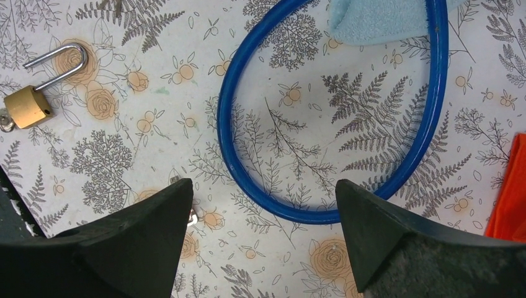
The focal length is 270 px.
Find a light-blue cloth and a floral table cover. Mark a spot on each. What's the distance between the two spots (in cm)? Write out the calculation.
Light-blue cloth: pixel (368, 22), depth ≈ 20.3 cm
Floral table cover: pixel (327, 110), depth ≈ 23.0 cm
Difference in the image plane ≈ 6.8 cm
Depth difference = 23.0 - 20.3 = 2.7 cm
Straight-line distance = √(difference in the image plane² + depth difference²) = √(6.8² + 2.7²) = 7.3 cm
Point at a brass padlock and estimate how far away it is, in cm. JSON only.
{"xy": [28, 108], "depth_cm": 22.5}
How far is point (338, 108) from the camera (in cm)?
22.9
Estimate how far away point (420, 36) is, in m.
0.206
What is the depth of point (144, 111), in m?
0.236
